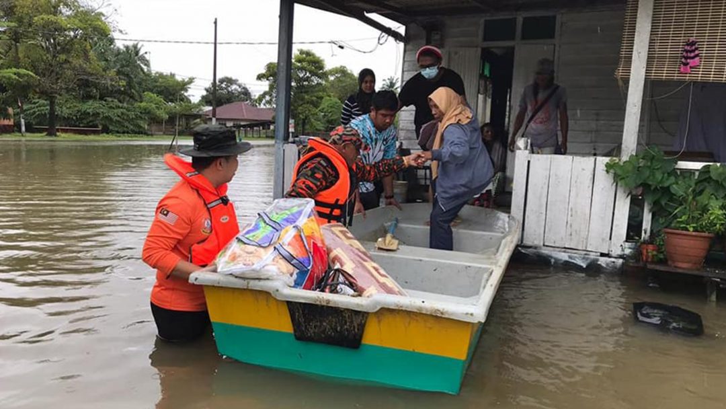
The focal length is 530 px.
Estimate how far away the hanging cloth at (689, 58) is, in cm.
469.1
